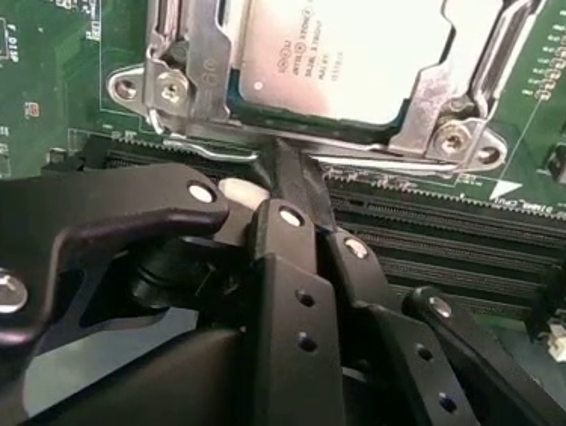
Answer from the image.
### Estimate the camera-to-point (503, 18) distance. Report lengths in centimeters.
13.1 cm.

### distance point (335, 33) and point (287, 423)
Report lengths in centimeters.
9.1 cm.

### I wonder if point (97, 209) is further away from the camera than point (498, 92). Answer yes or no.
No.

